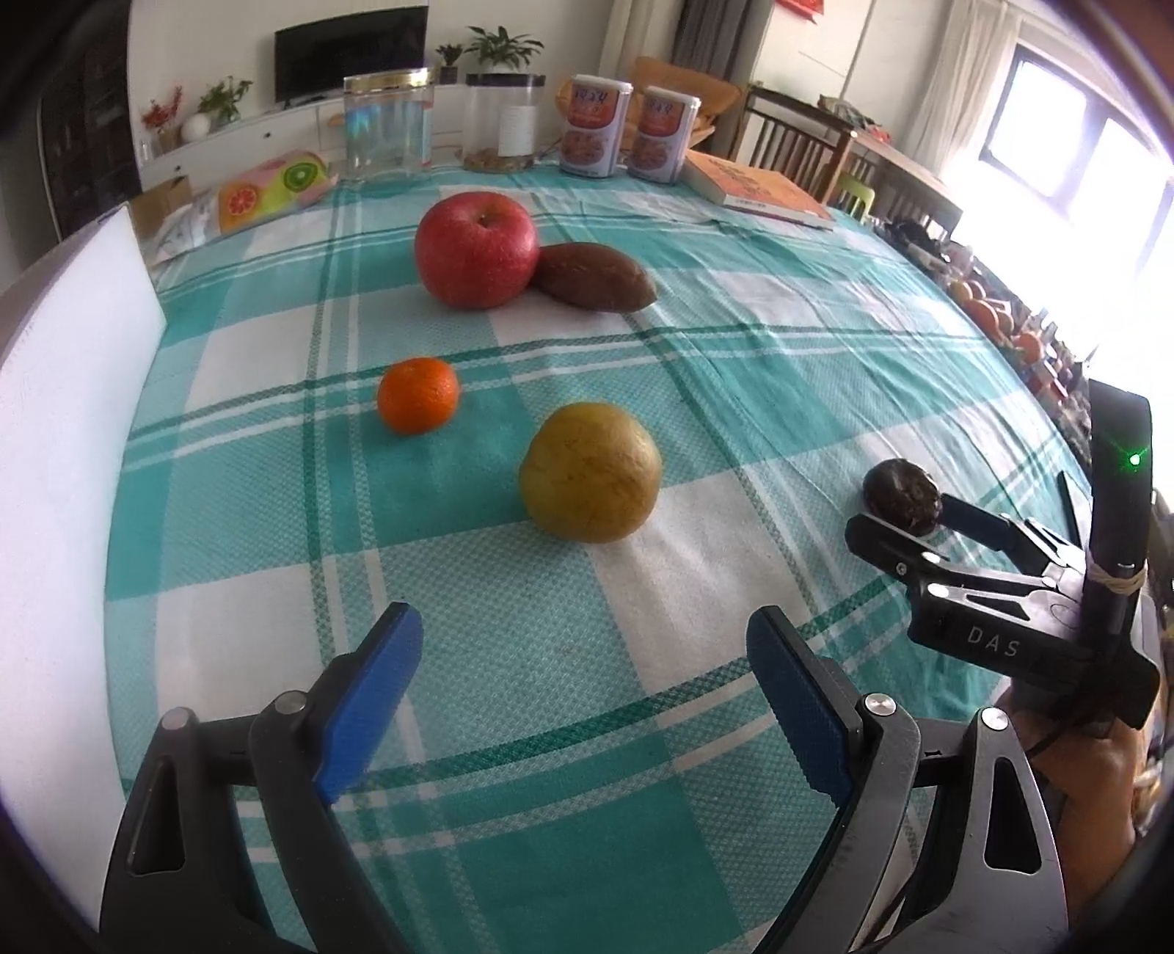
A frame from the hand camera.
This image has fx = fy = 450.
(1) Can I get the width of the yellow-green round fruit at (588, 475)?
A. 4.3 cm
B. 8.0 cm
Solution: A.
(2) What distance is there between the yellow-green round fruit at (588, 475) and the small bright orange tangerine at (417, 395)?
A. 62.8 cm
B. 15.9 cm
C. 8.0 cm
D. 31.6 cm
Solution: C.
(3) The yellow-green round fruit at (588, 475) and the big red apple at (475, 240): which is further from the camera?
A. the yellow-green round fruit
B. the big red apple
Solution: B.
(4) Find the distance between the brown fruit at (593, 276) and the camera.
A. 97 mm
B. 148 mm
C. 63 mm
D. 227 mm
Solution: D.
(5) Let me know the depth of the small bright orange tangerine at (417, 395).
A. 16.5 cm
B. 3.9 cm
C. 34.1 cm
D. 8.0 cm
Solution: A.
